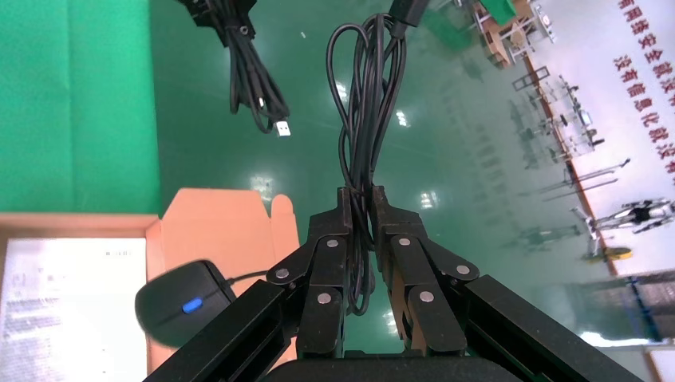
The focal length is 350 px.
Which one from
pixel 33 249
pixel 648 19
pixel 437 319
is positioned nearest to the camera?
pixel 437 319

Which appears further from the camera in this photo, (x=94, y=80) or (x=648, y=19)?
(x=648, y=19)

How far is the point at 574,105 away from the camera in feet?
9.731

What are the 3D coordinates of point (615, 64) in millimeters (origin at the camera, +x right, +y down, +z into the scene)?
(2266, -1033, 2802)

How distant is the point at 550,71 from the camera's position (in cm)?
306.0

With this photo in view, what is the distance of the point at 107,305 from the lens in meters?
0.439

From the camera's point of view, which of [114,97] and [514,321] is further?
[114,97]

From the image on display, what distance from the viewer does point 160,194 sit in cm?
53.8

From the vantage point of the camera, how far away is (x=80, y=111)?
49.8cm

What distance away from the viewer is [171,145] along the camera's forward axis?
0.578m

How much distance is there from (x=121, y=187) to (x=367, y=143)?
481mm

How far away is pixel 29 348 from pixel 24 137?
25.5cm

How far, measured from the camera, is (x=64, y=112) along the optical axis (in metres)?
0.483

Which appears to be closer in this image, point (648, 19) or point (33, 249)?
point (33, 249)

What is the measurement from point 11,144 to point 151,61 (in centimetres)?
25.7

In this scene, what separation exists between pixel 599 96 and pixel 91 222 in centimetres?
359.2

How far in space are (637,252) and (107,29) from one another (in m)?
3.654

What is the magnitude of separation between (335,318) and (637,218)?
3.631 meters

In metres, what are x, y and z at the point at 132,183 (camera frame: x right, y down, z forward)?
(-0.304, -0.010, 0.515)

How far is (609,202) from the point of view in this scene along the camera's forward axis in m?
2.872

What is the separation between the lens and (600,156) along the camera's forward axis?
9.497 feet

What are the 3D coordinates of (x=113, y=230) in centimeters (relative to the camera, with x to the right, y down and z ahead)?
(-29.5, 5.2, 45.7)

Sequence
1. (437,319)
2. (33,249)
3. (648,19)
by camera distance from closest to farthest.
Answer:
(437,319) < (33,249) < (648,19)
